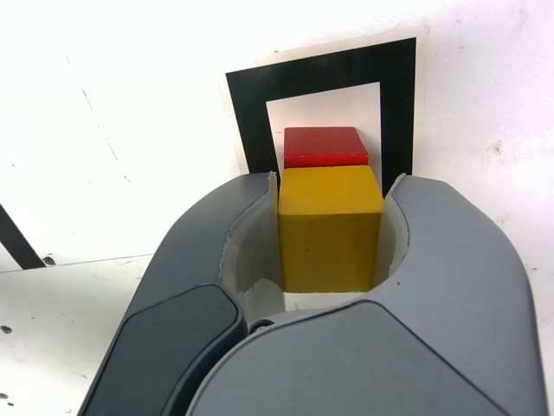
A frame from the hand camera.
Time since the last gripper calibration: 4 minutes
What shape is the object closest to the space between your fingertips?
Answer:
It is shaped like a cube.
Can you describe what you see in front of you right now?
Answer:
I see my grey gripper reaching toward a white, slightly marked surface, with a yellow block between my fingers. A red block sits just beyond the yellow one, inside a thick black outline. Part of another black strip is visible at the left edge.
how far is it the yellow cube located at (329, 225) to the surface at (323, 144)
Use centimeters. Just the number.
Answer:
6.4
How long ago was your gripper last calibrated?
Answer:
My gripper was last calibrated 4 minutes ago.
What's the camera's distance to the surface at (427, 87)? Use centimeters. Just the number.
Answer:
17.8
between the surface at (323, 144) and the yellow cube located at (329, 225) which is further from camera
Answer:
surface at (323, 144)
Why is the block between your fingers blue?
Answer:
The block between my fingers is actually yellow, not blue.
